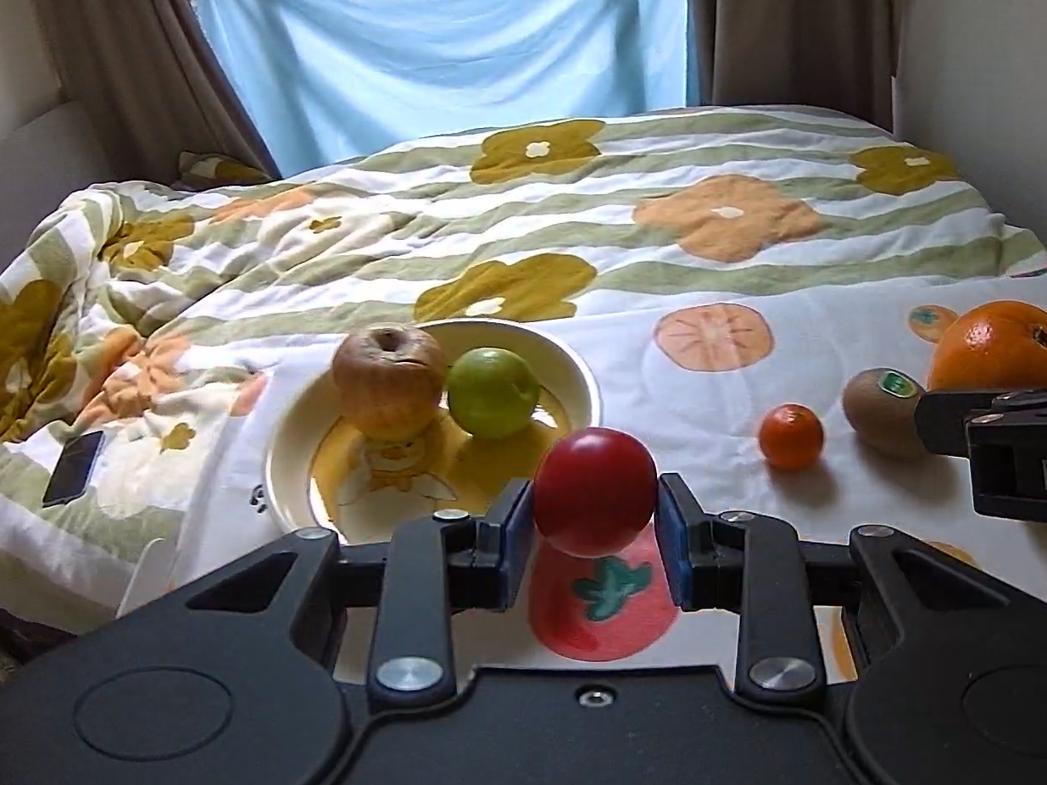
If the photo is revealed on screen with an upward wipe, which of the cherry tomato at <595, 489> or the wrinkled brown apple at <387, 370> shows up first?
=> the cherry tomato
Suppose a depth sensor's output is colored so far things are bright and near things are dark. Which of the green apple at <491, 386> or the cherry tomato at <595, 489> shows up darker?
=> the cherry tomato
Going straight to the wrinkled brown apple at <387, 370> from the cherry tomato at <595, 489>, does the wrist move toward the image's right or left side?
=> left
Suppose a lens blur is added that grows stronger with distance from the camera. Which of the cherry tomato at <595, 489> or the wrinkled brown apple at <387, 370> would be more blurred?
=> the wrinkled brown apple
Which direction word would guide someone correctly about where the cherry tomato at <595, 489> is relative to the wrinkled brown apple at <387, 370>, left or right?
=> right
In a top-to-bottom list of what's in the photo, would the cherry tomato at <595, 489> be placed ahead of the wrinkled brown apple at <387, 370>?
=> no
